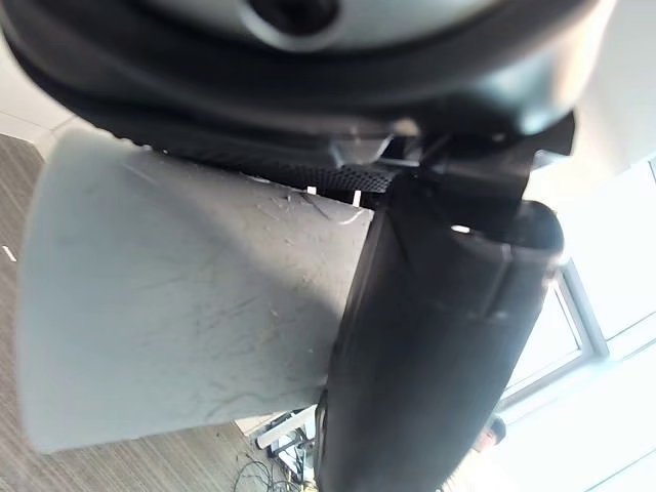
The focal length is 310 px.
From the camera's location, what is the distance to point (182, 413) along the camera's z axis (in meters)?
0.070

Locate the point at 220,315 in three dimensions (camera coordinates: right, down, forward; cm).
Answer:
(-2.8, 1.3, 7.2)

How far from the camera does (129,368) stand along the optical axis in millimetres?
66

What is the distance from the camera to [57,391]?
0.064 metres

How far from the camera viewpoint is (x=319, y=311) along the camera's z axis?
3.17 inches

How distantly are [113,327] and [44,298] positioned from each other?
0.014 meters

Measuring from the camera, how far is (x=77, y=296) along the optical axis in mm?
63

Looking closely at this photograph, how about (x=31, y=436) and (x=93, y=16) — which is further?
(x=31, y=436)

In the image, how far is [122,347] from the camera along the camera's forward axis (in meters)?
0.066

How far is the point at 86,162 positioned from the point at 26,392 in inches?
1.92

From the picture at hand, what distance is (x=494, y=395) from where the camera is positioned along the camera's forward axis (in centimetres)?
6.0

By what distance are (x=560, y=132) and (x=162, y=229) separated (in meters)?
0.079

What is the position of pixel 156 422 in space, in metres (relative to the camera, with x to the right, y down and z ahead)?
(-0.041, 0.036, 0.069)

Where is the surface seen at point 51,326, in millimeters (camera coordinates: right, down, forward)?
(-59, 14, 62)

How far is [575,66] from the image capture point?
0.141 ft

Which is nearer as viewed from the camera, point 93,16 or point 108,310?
point 93,16

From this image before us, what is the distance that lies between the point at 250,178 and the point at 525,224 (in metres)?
0.062

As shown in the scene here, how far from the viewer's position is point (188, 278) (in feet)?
0.231

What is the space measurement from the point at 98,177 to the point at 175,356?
0.041 metres

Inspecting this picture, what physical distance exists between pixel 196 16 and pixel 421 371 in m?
0.064

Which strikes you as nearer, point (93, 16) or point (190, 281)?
point (93, 16)
